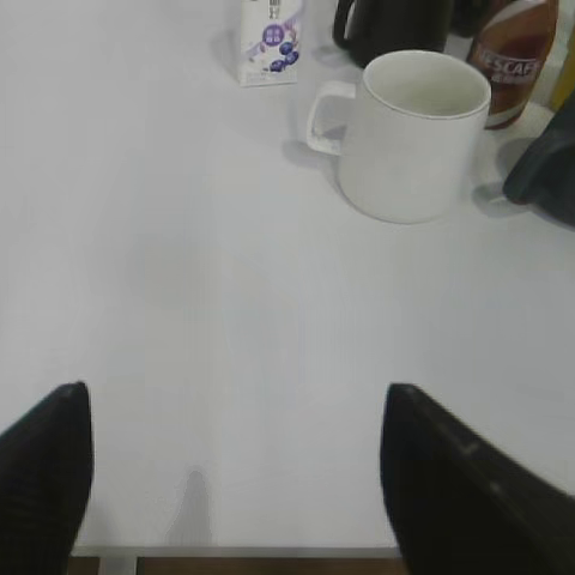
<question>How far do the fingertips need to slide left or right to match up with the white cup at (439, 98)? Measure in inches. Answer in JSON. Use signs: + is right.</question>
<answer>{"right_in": 5.8}</answer>
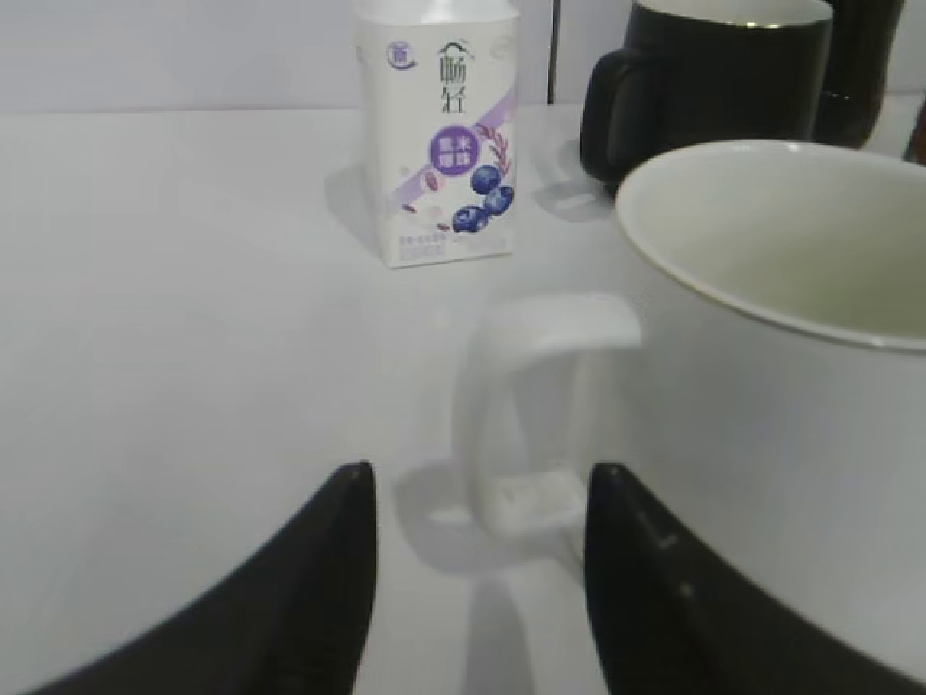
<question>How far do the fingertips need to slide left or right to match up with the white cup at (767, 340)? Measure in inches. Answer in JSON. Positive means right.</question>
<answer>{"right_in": 1.7}</answer>
